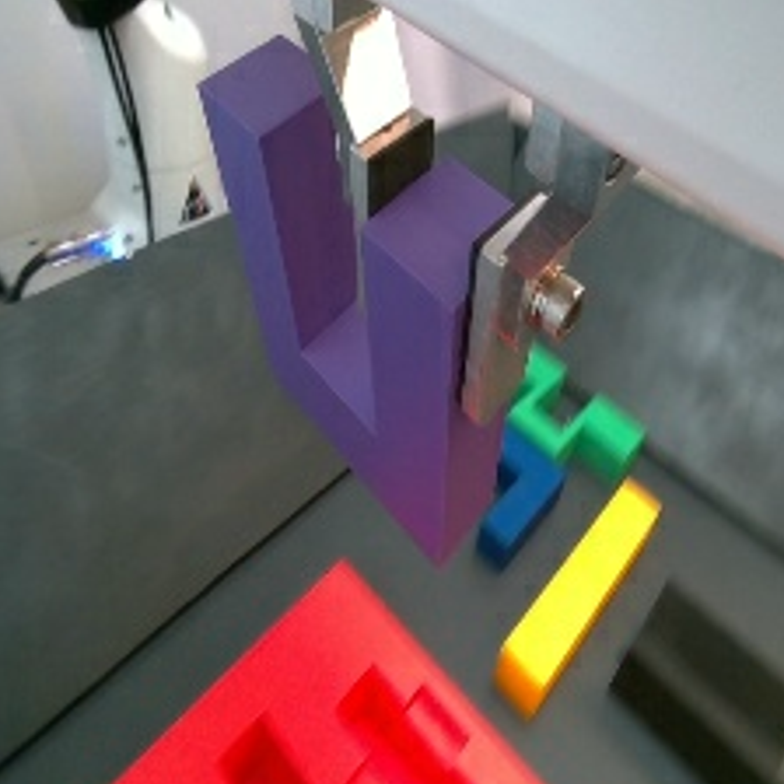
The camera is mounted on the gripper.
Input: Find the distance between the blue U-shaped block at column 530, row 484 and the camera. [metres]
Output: 0.517 m
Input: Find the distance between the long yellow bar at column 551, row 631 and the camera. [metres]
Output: 0.421 m
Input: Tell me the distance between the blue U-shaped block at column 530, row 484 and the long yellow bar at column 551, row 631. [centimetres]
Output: 12.6 cm
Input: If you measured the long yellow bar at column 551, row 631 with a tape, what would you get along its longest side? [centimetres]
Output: 20.6 cm
